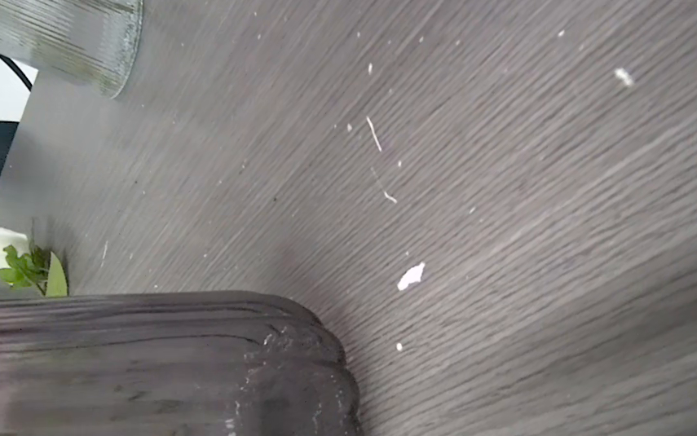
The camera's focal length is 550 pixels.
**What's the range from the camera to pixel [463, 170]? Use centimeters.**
17.1

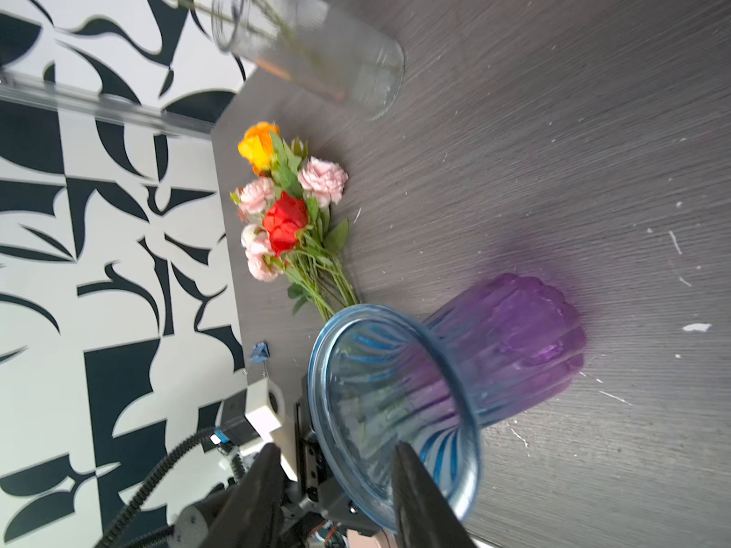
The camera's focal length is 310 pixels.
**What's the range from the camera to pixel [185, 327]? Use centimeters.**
69.8

